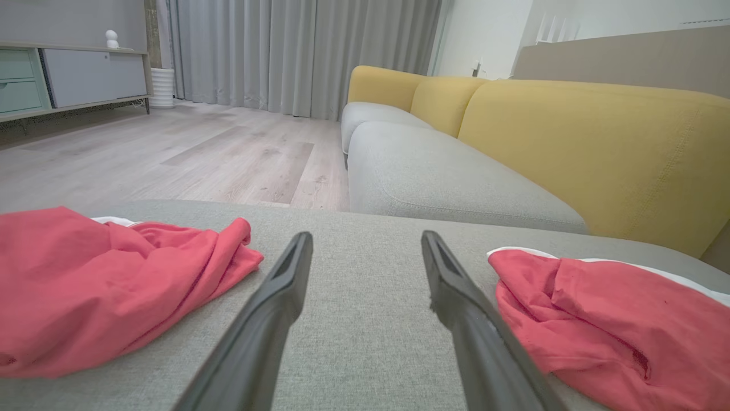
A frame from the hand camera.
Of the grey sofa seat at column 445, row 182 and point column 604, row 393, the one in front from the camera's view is point column 604, row 393.
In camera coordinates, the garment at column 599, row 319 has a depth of 20 centimeters.
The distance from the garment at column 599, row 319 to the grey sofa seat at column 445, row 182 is 52 centimeters.
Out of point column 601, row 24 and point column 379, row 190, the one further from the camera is point column 601, row 24.
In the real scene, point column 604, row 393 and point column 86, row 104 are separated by 265 centimeters, point to point.
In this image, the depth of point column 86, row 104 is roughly 172 centimeters.
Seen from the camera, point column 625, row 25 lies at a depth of 125 centimeters.
